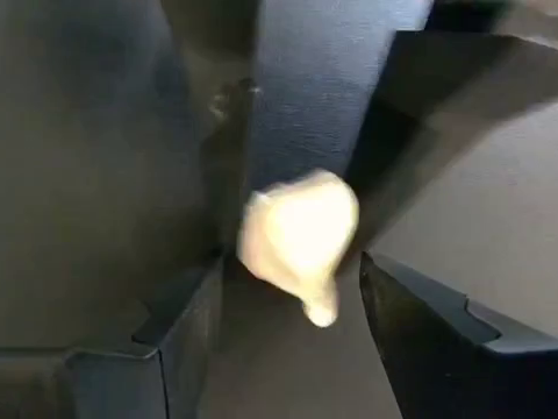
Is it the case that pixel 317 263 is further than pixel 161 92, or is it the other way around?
pixel 161 92

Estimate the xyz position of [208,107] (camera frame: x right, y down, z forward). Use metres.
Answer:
(-0.016, -0.024, 0.088)

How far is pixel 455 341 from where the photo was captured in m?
0.067

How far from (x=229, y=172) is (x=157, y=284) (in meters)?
0.043

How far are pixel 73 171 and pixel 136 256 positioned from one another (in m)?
0.032

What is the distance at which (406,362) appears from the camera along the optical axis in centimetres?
8.5

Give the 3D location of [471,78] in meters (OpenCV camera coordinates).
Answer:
(0.043, -0.029, 0.085)

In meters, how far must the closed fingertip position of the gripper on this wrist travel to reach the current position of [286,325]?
0.022

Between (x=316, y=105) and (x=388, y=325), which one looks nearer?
(x=388, y=325)

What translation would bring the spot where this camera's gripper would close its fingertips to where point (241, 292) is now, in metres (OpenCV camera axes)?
(-0.019, 0.007, 0.009)

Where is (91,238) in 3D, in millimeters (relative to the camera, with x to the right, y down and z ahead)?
(-56, 9, 110)

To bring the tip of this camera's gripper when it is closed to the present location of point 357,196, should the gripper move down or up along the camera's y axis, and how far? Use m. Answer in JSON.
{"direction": "up", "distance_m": 0.023}

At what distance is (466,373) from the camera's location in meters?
0.065

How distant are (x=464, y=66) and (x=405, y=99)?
0.058 feet

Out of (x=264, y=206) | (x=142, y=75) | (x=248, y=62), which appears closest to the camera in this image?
(x=248, y=62)

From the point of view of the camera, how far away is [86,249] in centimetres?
10.9

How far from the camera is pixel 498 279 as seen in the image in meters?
0.143

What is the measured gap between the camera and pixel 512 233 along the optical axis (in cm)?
14.7

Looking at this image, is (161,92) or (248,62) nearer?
(248,62)

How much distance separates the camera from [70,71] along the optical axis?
0.379 feet

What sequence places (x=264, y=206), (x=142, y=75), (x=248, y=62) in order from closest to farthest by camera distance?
(x=248, y=62)
(x=264, y=206)
(x=142, y=75)

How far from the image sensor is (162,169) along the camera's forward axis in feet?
0.388

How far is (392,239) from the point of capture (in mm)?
134

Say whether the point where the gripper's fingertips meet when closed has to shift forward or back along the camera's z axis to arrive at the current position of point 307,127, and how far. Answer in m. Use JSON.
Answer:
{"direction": "forward", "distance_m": 0.023}

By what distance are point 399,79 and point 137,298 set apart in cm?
9.9

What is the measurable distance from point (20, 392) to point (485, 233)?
0.494ft
